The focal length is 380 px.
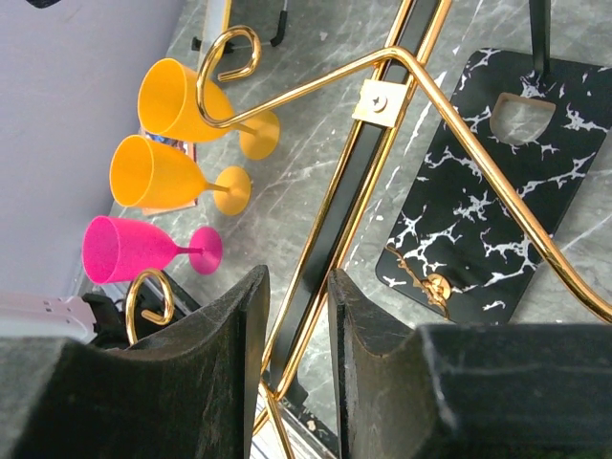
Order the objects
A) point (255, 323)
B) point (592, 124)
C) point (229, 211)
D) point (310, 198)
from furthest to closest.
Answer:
point (229, 211), point (310, 198), point (592, 124), point (255, 323)

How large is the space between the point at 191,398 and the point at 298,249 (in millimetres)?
441

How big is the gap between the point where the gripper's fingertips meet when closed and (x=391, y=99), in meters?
0.07

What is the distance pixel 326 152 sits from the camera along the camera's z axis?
1.583ft

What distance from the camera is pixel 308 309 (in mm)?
155

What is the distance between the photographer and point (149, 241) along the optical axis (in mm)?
465

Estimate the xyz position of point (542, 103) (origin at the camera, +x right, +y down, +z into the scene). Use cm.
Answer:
(21.2, -11.3, 34.3)

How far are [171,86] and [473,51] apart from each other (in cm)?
33.8

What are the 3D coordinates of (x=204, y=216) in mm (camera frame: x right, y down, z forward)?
(-173, -16, 596)

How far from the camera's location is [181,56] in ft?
2.15

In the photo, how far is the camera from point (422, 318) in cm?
40.4

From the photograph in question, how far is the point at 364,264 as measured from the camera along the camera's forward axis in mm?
444

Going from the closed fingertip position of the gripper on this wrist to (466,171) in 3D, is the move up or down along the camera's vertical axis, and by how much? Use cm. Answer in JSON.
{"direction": "up", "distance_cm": 7.2}

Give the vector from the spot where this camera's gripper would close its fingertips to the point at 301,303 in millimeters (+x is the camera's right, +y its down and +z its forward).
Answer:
(-2, 15, 7)

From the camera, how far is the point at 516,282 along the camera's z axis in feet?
1.12

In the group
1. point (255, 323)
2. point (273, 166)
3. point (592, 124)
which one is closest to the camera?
point (255, 323)

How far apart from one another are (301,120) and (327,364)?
317 mm

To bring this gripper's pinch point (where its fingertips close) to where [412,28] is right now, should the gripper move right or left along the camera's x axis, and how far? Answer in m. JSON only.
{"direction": "right", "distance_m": 0.040}

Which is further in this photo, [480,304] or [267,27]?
[267,27]

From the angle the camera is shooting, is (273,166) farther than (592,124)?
Yes

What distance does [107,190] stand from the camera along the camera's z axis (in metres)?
0.76

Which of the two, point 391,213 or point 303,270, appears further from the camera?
point 391,213

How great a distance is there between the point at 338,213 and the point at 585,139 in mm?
292

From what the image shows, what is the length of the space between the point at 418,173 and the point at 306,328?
0.934ft

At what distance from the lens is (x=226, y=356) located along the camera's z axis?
0.198 ft

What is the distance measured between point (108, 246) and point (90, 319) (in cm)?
9.3

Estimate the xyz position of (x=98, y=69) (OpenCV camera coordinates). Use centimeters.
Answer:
(-37.2, -27.2, 64.4)
